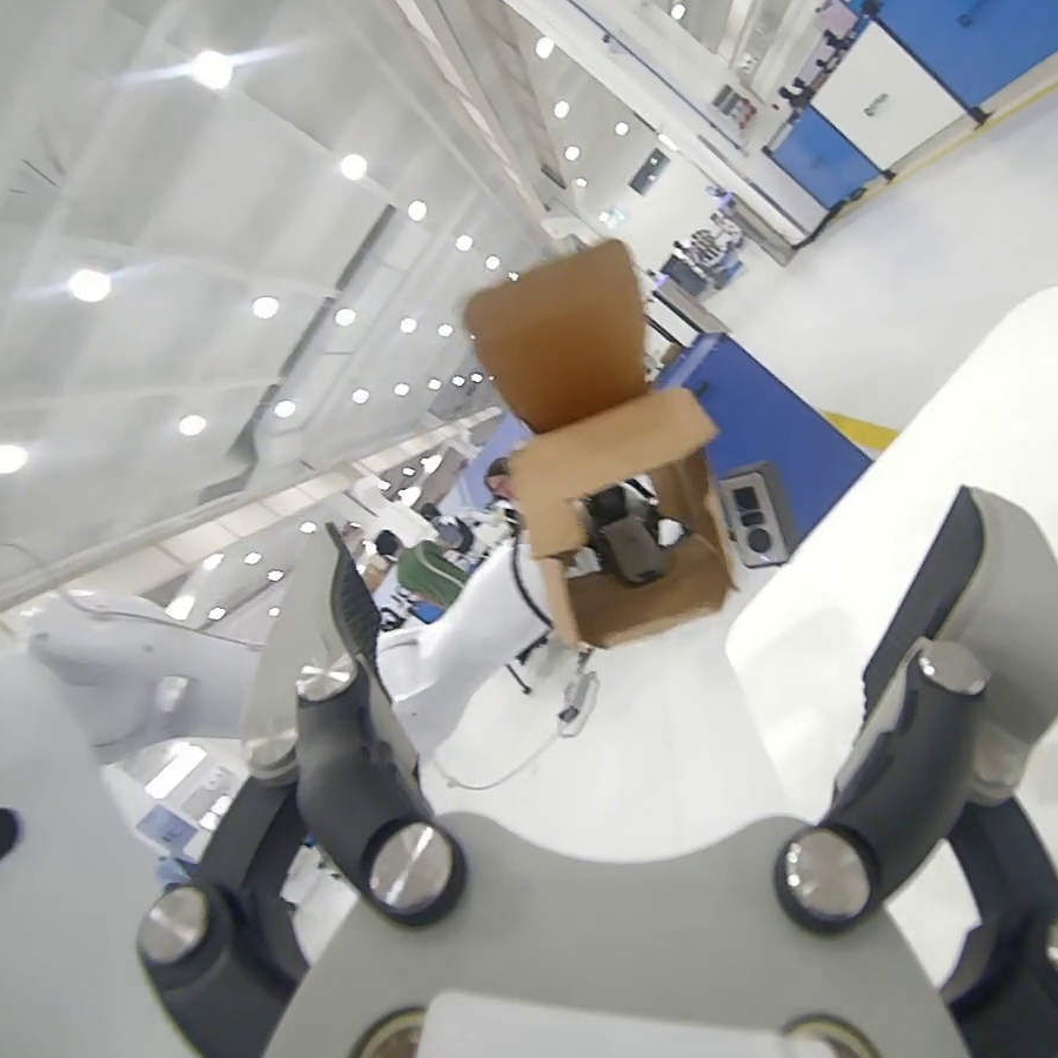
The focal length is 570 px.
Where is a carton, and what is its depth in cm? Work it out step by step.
Position in the image: (556, 336)
Edge pixels: (558, 259), (663, 629)
Size in the image = √((663 - 558)² + (629 - 259)²) = 385 px
True size ≈ 16.4 cm
Distance = focal length × true size / size in the image = 570 × 16.4 / 385 = 24.3 cm
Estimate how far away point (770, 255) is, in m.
6.163
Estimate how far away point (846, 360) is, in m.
3.231
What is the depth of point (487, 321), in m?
0.232
